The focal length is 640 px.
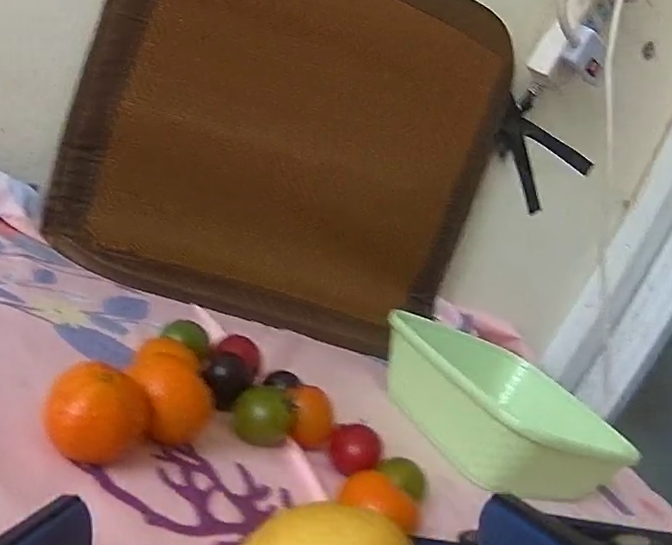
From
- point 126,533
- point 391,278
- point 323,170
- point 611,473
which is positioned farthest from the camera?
point 391,278

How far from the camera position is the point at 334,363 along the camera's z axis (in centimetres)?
47.3

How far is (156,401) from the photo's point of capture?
245mm

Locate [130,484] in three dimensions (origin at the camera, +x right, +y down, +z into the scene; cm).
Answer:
(-7.8, 7.9, 22.4)

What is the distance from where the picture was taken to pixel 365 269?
0.613 meters

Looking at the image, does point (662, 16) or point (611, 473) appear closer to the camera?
point (611, 473)

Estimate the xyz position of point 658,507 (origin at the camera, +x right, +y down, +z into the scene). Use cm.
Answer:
(30.9, 21.1, 52.1)

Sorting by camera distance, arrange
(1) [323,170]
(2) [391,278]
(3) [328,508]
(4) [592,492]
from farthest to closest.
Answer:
1. (2) [391,278]
2. (1) [323,170]
3. (4) [592,492]
4. (3) [328,508]

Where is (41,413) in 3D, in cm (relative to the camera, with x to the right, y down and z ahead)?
(-11.9, 5.5, 23.6)

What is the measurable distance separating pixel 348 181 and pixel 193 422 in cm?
35.8

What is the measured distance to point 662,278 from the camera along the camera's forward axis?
72.4 cm

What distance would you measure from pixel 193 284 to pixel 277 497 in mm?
238

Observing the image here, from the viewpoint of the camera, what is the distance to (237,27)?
1.587 ft

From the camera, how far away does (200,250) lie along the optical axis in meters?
0.530

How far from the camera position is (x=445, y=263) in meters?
0.654

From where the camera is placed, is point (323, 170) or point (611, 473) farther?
point (323, 170)

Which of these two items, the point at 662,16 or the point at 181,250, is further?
the point at 662,16

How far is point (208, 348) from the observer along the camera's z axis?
0.331 metres

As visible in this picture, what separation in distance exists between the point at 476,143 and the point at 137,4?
342mm

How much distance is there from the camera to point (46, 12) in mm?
428

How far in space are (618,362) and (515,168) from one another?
0.276 meters

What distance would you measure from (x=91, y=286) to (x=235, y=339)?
4.68 inches

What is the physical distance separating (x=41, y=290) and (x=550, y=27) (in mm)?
542
